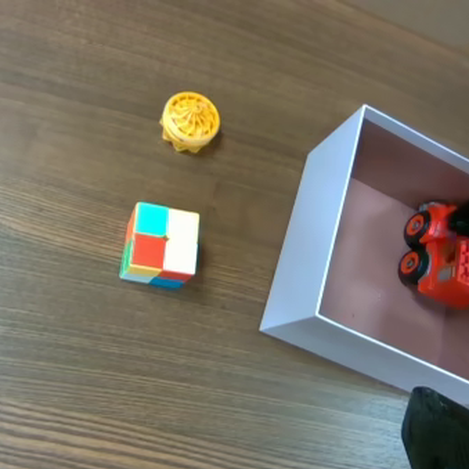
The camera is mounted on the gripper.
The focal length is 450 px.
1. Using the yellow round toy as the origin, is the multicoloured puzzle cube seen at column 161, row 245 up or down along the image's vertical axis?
down
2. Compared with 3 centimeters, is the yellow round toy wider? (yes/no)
Yes
